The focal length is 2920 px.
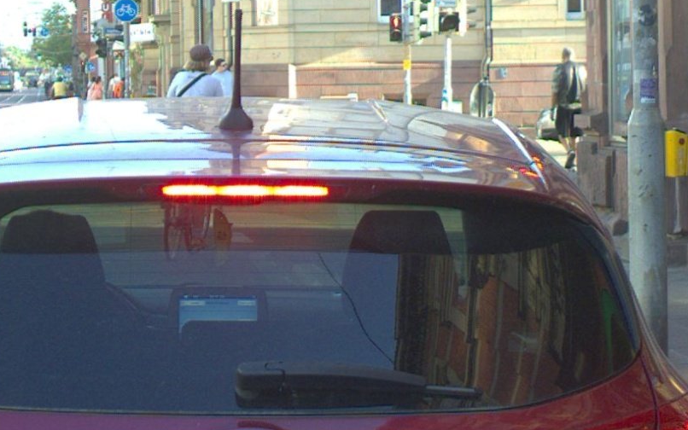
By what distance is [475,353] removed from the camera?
14.2 ft

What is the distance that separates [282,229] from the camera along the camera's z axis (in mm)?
4468

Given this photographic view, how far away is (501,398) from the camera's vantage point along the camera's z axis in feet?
14.0

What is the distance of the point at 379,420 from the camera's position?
4.22m

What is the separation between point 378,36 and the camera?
206ft

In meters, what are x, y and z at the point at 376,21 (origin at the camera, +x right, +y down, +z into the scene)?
(0.70, -4.12, 62.77)

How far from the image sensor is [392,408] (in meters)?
4.20

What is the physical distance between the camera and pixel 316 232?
14.5ft

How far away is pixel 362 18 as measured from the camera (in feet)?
206

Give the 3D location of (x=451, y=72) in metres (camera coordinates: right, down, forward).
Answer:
(2.30, -3.02, 62.69)

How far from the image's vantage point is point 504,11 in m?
62.6
